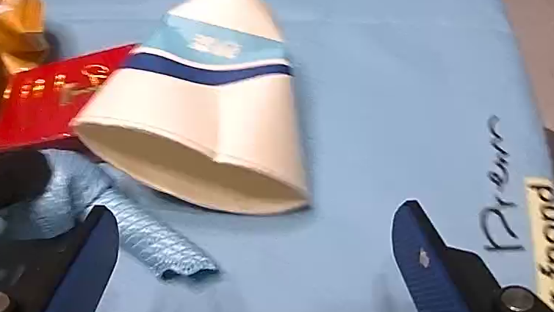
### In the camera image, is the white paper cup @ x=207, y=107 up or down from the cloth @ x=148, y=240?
Up.

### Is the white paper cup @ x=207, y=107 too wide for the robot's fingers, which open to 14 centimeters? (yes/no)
No.

